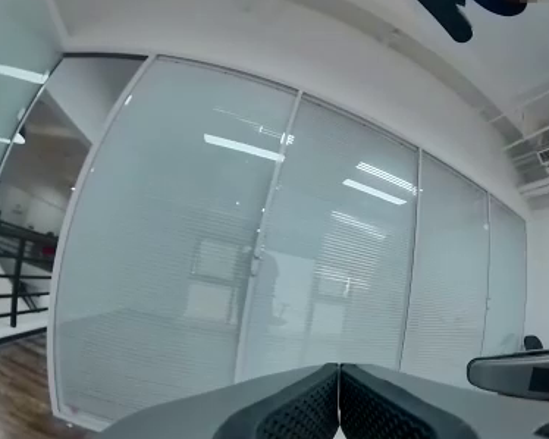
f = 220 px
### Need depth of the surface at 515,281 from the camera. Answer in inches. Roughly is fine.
63

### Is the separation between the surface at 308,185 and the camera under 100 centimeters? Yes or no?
No.

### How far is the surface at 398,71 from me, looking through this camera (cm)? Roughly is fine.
192

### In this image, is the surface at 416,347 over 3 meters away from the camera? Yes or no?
No.

